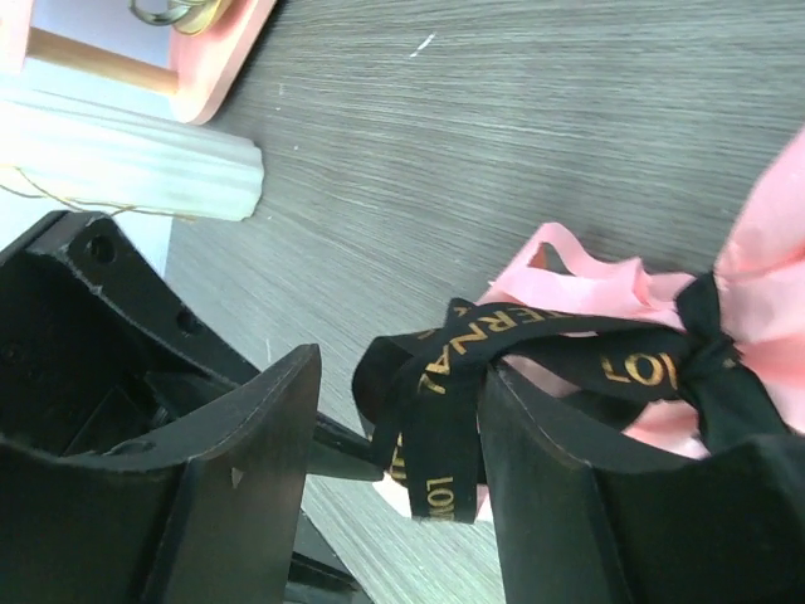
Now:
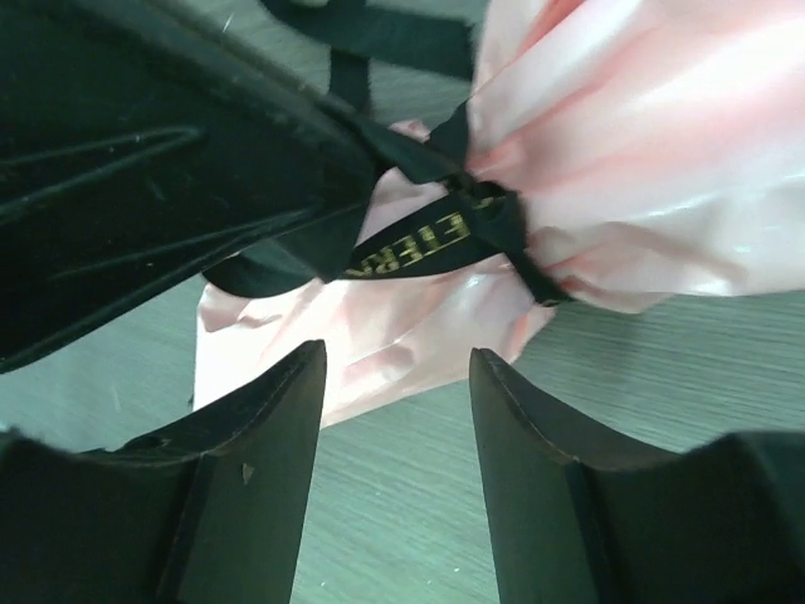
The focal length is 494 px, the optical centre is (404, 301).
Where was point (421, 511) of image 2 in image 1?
hidden
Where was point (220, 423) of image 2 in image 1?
on the gripper
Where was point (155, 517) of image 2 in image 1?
on the gripper
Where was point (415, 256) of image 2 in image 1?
moved
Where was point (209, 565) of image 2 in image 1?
on the gripper
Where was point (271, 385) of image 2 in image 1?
on the gripper
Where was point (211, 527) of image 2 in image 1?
on the gripper
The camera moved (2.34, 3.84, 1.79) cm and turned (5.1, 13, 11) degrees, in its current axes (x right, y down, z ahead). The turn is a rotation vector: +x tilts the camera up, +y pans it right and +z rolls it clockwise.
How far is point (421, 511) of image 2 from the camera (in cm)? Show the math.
In image 1: hidden, so can't triangulate
Depth by eye: about 23.8 cm
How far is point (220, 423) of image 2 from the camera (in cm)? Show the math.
In image 1: it moves with the camera, so can't triangulate
Depth by eye: about 8.6 cm
